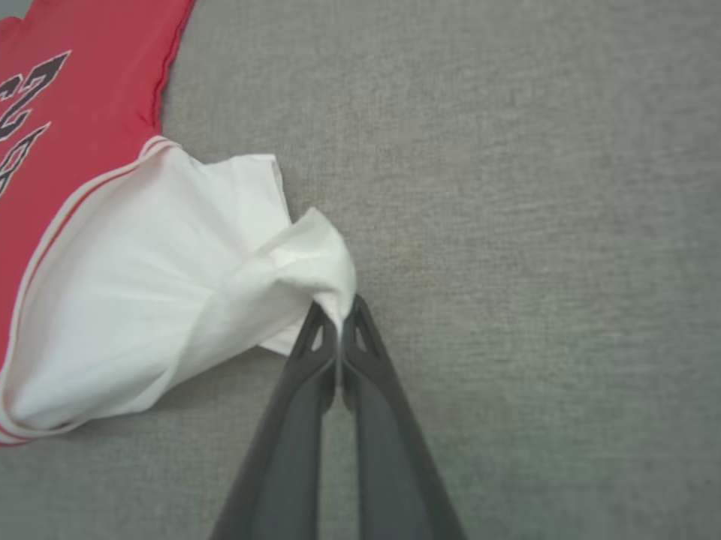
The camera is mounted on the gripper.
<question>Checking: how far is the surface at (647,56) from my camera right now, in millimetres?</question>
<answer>Approximately 128 millimetres.</answer>
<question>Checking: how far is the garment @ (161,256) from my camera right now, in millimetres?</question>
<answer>That's 130 millimetres.</answer>
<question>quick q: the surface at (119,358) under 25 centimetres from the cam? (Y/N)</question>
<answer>Y</answer>
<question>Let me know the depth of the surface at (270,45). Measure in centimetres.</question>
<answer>Roughly 17.6 centimetres.</answer>
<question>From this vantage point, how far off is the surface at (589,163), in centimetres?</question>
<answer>The camera is 12.0 centimetres from the surface at (589,163).</answer>
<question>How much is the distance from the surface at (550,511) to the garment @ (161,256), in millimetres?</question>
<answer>Around 142 millimetres, point to point.</answer>
